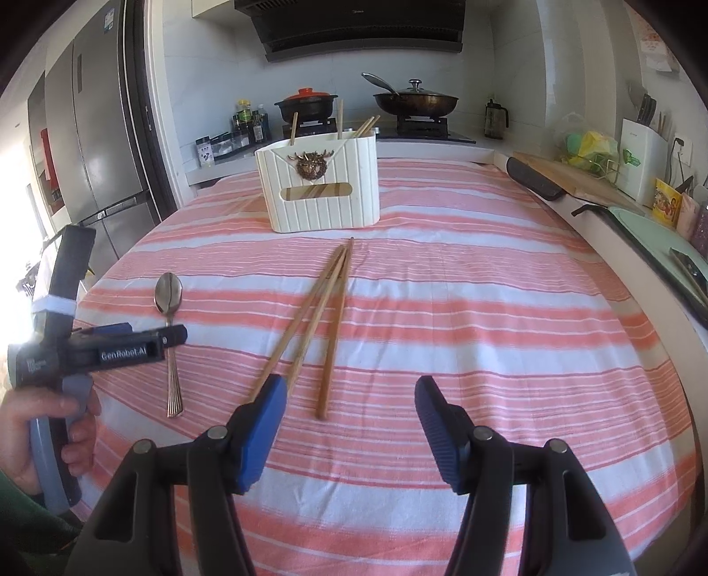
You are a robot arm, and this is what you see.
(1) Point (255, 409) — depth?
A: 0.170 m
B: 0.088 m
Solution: B
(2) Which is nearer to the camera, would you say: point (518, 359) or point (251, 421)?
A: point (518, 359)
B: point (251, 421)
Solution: B
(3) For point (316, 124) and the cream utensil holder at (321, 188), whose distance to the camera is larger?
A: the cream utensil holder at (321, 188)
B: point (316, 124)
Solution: B
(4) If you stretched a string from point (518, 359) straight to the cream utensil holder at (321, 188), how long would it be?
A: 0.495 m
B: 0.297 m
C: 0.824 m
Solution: B
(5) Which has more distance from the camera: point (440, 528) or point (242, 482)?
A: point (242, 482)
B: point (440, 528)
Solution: B
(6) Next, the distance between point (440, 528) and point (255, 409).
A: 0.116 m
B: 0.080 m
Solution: A
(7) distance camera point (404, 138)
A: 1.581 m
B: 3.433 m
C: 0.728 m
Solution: C
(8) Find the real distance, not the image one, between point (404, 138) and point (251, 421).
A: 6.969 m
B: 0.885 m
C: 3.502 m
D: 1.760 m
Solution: B
